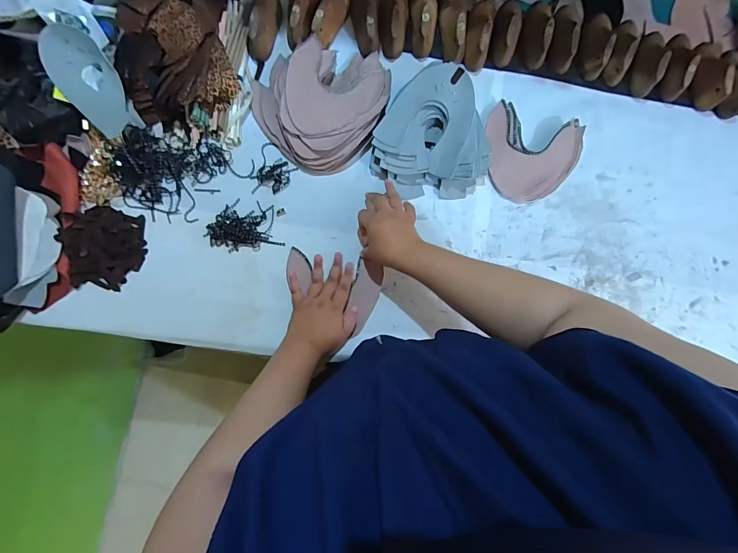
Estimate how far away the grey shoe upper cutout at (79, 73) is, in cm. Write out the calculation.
Endpoints: (46, 25), (124, 129)
Real size ≈ 20.3 cm
Size in pixels = sqrt((124 - 46)^2 + (129 - 25)^2) = 130 px
Focal length ≈ 350 px
Distance = focal length * real size / size in pixels = 350 * 20.3 / 130 = 54.7 cm
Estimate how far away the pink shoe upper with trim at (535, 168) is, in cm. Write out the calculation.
Endpoints: (511, 102), (511, 201)
Real size ≈ 18.3 cm
Size in pixels = 201 - 102 = 99 px
Distance = focal length * real size / size in pixels = 350 * 18.3 / 99 = 64.7 cm
